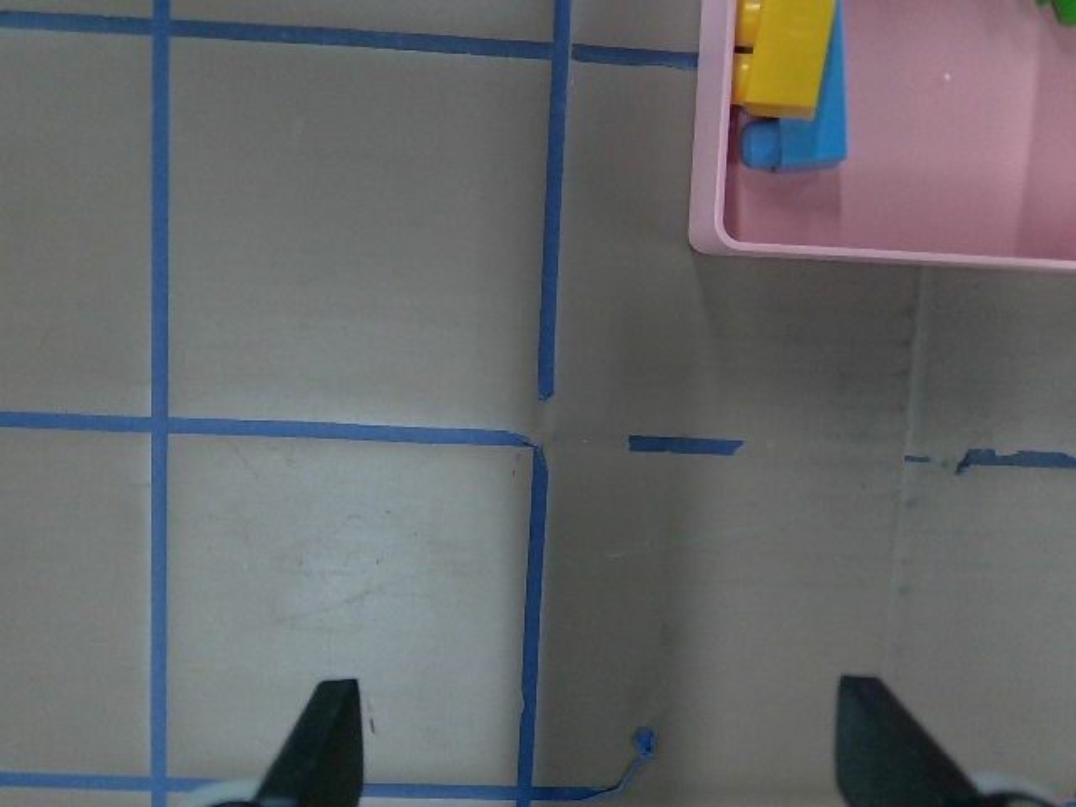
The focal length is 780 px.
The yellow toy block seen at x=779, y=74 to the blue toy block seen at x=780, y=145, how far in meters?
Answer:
Approx. 0.045 meters.
